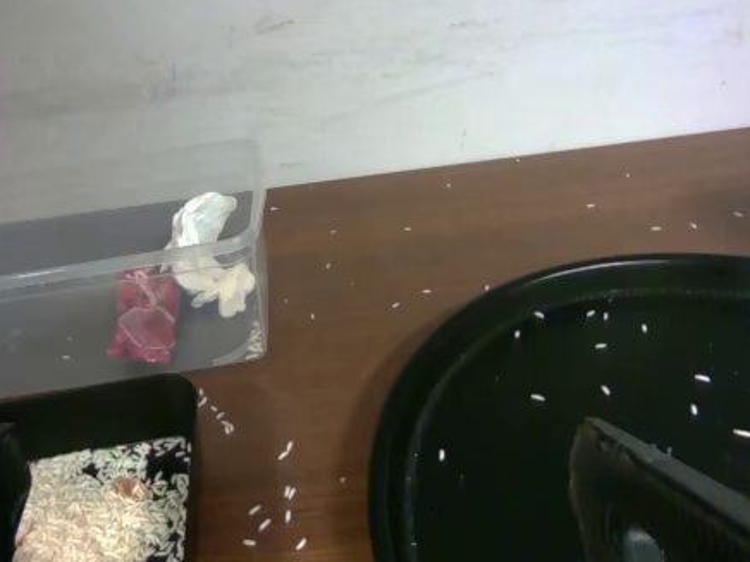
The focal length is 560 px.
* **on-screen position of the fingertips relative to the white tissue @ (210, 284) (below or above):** below
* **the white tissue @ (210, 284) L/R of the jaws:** left
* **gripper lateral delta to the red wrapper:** left 8.8 cm
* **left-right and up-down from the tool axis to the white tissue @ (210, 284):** left 5.4 cm, then down 8.9 cm
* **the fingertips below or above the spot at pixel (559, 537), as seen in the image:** above
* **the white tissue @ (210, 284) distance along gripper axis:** 21.6 cm
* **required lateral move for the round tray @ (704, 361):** right
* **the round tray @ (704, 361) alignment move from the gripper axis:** right 22.7 cm, then down 12.0 cm
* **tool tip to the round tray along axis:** 18.4 cm
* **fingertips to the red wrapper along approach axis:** 21.1 cm
